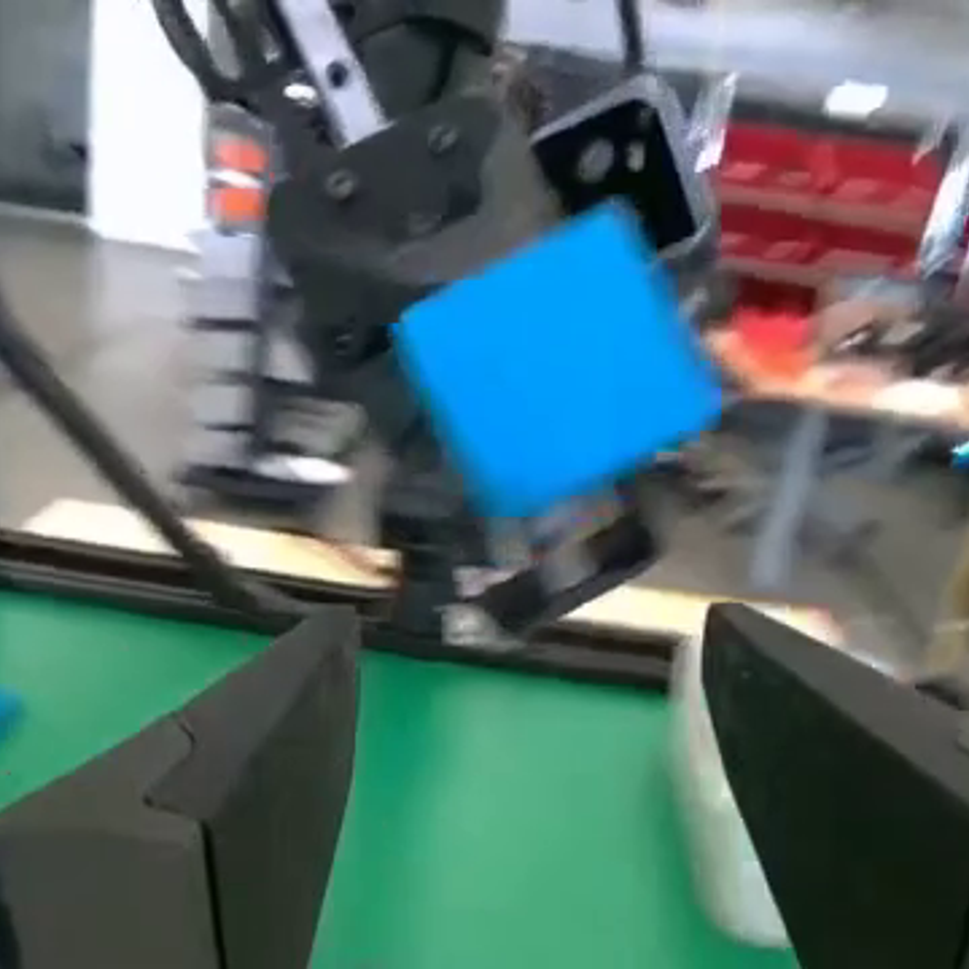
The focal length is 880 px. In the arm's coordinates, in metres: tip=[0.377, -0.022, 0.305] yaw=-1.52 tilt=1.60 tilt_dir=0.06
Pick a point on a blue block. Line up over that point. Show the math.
Blue block: at (555, 364)
Where the gripper would land: (529, 636)
Gap right in the picture ≈ -0.002 m
Gap up in the picture ≈ 0.007 m
Picture right, in the arm's axes = (cos(yaw), sin(yaw)) = (cos(-1.52), sin(-1.52)) = (0.051, -0.999)
Picture up, in the arm's axes = (-sin(yaw), cos(yaw)) = (0.999, 0.051)
Move = gap right × picture right + gap up × picture up = -0.002 × (0.051, -0.999) + 0.007 × (0.999, 0.051) = (0.007, 0.002) m
Goal = tip + move = (0.377, -0.022) + (0.007, 0.002) = (0.384, -0.020) m
Distance to move = √(0.007² + 0.002²) = 0.007 m
Lined up to begin with (within 0.02 m)? 0.007 < 0.02, so yes
